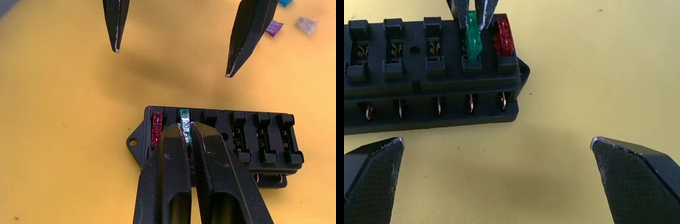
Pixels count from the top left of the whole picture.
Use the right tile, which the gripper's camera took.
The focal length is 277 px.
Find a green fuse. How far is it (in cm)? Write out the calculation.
Position in the image: (472, 42)
Edge pixels: (471, 9), (475, 58)
Size in the image = sqrt((475 - 471)^2 + (58 - 9)^2) = 49 px
Physical size: about 2.0 cm
Depth = focal length * physical size / size in the image = 277 * 2.0 / 49 = 11.3 cm
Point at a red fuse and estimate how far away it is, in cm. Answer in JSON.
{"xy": [503, 36], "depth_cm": 12.2}
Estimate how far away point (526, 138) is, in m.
0.137
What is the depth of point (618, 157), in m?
0.085
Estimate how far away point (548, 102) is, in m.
0.146
